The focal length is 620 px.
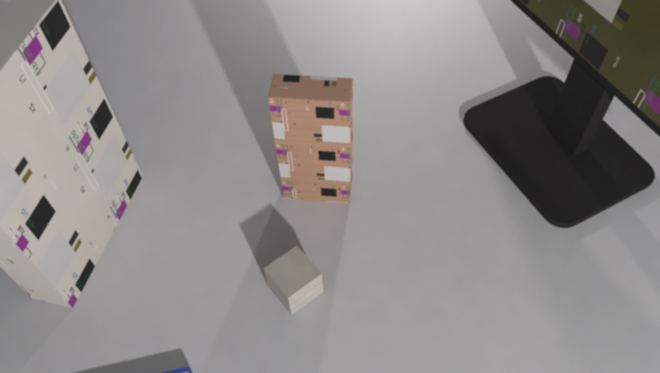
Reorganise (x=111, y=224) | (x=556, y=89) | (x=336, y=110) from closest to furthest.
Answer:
(x=336, y=110) < (x=111, y=224) < (x=556, y=89)

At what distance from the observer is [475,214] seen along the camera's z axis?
2.596ft

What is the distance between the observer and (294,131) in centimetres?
69.7

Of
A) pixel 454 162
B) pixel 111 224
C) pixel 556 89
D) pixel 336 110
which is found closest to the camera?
pixel 336 110

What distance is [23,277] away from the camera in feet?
2.247

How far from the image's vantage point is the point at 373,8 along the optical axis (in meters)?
1.022

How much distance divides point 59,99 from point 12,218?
127 mm

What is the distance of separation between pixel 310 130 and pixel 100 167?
252 millimetres

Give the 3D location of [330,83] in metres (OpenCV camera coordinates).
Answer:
(0.000, -0.110, 0.664)

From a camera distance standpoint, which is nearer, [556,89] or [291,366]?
[291,366]

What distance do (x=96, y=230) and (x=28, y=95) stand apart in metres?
0.216

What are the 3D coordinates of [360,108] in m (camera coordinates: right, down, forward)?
(0.044, -0.113, 0.899)

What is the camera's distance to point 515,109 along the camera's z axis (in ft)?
2.876

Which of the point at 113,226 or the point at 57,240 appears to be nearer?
the point at 57,240

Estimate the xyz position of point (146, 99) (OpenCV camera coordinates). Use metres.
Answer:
(-0.270, -0.128, 0.919)

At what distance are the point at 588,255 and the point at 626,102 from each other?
18.8 centimetres

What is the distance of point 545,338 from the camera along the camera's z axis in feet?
2.282

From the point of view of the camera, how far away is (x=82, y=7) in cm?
104.4

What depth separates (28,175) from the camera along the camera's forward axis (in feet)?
1.982

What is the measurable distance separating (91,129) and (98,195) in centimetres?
8.6

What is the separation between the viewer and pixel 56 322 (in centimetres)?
72.2

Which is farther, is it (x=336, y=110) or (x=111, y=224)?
(x=111, y=224)

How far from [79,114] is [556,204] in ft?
1.880
